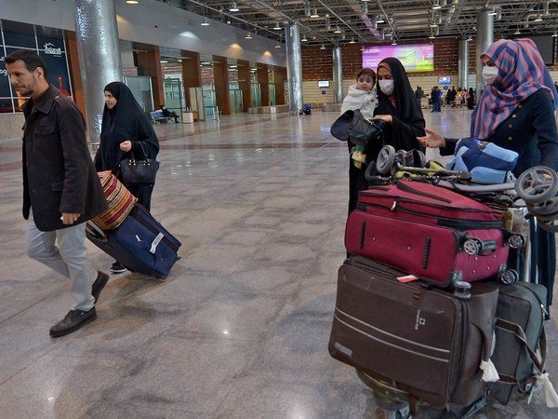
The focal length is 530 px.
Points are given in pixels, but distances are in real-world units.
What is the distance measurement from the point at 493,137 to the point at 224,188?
5.22 m

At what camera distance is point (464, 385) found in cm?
162

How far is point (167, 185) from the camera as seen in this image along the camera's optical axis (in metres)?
7.76

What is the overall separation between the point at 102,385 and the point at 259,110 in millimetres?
34135

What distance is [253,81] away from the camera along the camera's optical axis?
40.3 meters

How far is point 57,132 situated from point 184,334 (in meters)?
1.27

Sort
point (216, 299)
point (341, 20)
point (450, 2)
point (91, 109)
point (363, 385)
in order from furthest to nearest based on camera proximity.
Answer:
point (341, 20), point (450, 2), point (91, 109), point (216, 299), point (363, 385)

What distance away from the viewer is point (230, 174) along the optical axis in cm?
862

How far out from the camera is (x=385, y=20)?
31.8 meters

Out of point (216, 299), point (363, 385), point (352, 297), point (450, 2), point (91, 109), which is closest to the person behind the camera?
point (352, 297)

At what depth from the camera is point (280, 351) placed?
104 inches

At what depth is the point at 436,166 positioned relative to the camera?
2.22m

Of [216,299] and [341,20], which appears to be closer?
[216,299]

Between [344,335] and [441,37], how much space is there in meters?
42.2

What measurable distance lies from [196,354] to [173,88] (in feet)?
89.8

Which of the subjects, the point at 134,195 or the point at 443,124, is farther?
the point at 443,124

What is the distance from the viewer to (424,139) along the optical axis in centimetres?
247

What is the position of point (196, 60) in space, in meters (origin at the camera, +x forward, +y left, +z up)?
(28.27, 4.39, 7.92)

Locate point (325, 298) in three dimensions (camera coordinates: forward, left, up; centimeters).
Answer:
(331, -30, -56)

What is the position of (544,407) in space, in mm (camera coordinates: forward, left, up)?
(2060, -1045, -778)

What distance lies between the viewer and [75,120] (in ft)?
9.14

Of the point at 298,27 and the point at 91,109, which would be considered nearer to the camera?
the point at 91,109

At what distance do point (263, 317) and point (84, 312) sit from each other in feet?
3.41
